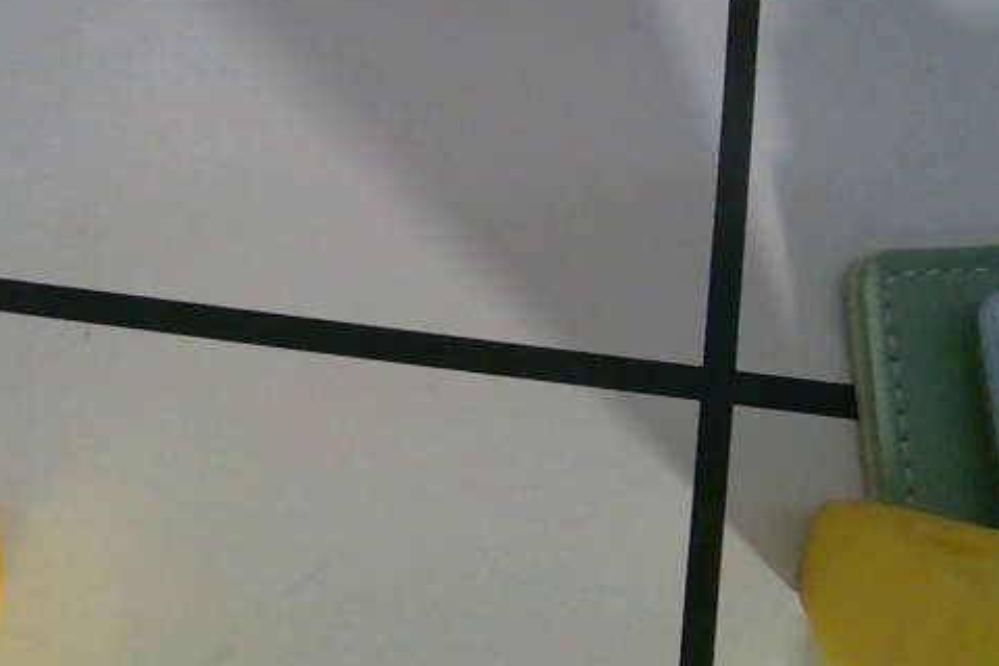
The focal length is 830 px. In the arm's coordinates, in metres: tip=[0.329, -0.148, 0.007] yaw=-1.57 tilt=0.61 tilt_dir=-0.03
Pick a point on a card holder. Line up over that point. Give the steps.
Card holder: pixel (925, 361)
Where the gripper would land: (401, 536)
Gap right in the picture ≈ 0.061 m
Gap up in the picture ≈ 0.020 m
Picture right, in the arm's axes = (cos(yaw), sin(yaw)) = (cos(-1.57), sin(-1.57)) = (0.001, -1.000)
Picture up, in the arm's axes = (-sin(yaw), cos(yaw)) = (1.000, 0.001)
Move = gap right × picture right + gap up × picture up = 0.061 × (0.001, -1.000) + 0.020 × (1.000, 0.001) = (0.020, -0.061) m
New position = tip + move = (0.329, -0.148) + (0.020, -0.061) = (0.349, -0.209) m
Distance to move = √(0.020² + (-0.061)²) = 0.064 m
Lined up already (within 0.02 m)? 0.064 ≥ 0.02, so no
